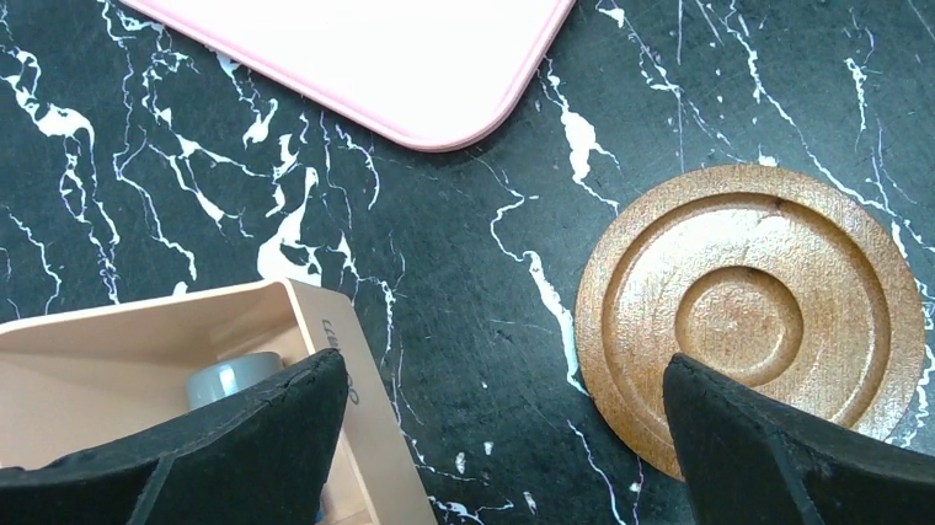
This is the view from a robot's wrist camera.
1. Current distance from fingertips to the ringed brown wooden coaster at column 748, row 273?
Distance from the claw tips to the ringed brown wooden coaster at column 748, row 273 is estimated at 92 millimetres.
